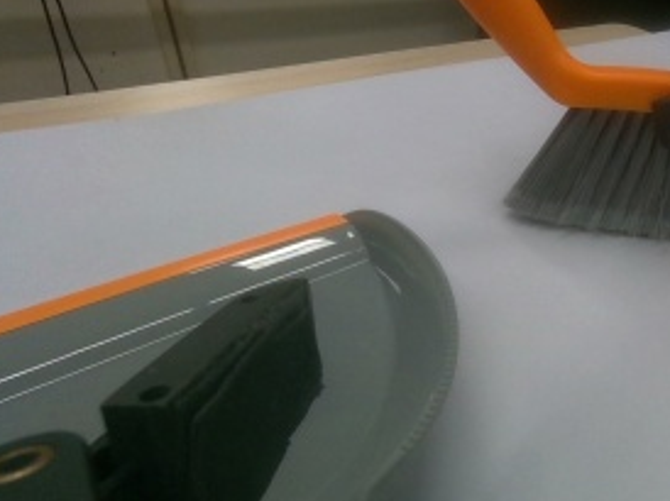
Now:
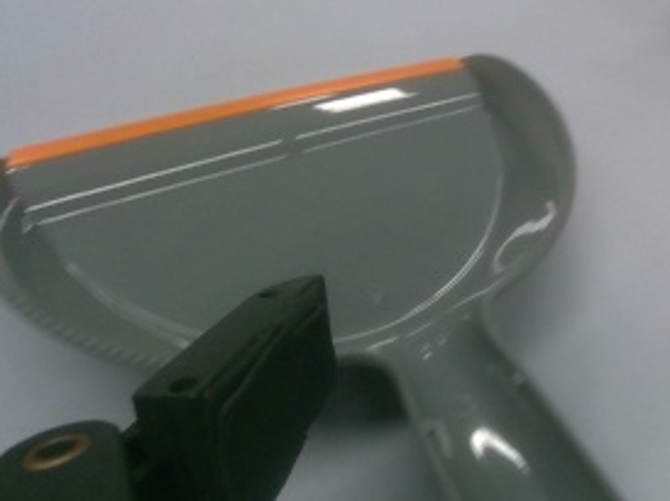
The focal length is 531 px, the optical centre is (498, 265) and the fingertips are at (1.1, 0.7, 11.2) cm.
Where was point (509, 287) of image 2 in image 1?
[395, 468]
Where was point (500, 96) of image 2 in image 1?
[383, 242]
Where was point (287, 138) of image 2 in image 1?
[200, 304]
